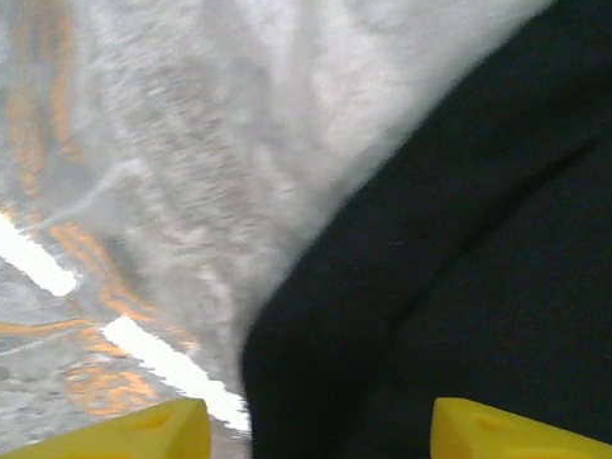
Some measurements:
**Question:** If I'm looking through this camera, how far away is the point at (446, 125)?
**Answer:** 13.7 cm.

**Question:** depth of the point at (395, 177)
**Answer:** 13.8 cm.

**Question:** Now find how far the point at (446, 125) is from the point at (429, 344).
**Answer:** 6.4 cm.

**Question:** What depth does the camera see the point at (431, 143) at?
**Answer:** 13.7 cm.

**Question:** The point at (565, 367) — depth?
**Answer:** 15.3 cm.

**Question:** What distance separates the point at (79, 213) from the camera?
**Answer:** 12.8 cm.

